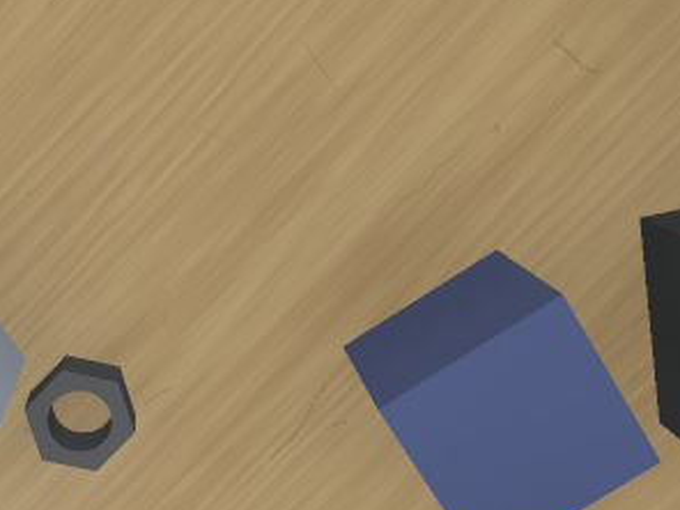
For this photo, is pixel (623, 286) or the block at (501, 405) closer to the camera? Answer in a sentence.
Of the block at (501, 405) and pixel (623, 286), the one nearer the lens is the block at (501, 405).
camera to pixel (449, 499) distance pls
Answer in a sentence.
From the viewpoint of this photo, pixel (449, 499) is 0.16 m away.
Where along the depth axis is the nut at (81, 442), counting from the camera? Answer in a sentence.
In camera coordinates, the nut at (81, 442) has a depth of 0.18 m.
